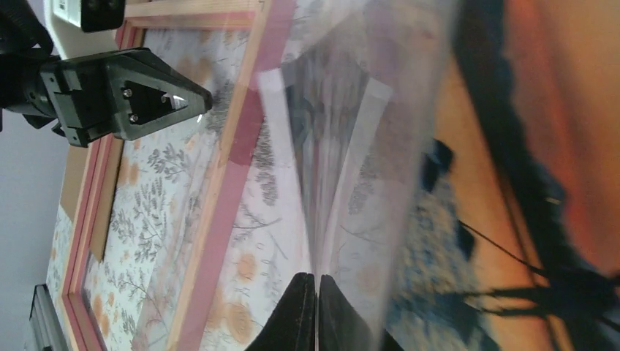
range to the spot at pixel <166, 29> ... 14 in
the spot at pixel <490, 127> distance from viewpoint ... 5 in
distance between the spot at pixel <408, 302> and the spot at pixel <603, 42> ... 5 in
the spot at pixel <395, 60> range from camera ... 6 in
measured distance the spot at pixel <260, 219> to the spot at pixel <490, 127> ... 6 in
